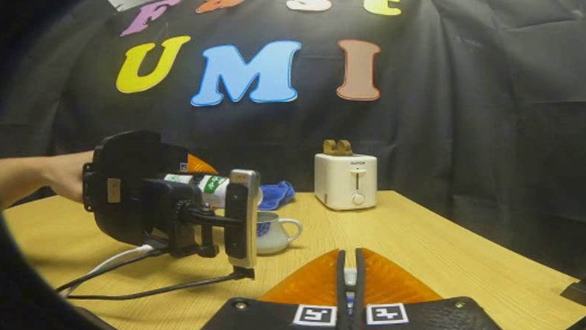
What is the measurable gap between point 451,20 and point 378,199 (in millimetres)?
856

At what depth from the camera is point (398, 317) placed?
0.185 feet

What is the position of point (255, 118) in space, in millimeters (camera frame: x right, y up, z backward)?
(-124, 167, -741)

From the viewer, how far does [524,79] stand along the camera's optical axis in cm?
37.5

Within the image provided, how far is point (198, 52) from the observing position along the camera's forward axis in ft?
2.461

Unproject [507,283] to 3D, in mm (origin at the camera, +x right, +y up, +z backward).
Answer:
(234, -158, -153)

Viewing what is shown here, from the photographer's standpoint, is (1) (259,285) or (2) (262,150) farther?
(2) (262,150)

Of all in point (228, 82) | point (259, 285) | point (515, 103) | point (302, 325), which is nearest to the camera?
point (302, 325)

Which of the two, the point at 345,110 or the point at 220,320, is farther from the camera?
the point at 345,110

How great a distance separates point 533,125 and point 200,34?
1.165 meters

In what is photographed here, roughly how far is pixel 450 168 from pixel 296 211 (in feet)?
1.587

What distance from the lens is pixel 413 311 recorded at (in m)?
0.058

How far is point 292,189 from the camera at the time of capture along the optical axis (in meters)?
0.713

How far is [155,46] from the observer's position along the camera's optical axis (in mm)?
751

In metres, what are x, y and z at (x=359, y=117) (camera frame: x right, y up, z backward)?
(0.217, 0.181, -0.755)

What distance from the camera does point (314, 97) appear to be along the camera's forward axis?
73.9 cm

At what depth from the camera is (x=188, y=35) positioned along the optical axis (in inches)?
30.02

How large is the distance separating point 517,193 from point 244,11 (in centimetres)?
118.9

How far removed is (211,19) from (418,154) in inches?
39.54

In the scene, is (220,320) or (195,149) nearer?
(220,320)

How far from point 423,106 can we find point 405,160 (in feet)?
0.732

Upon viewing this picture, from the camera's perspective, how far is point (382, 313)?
0.061 meters

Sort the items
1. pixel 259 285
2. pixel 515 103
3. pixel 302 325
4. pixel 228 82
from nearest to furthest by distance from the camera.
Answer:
pixel 302 325 → pixel 259 285 → pixel 515 103 → pixel 228 82
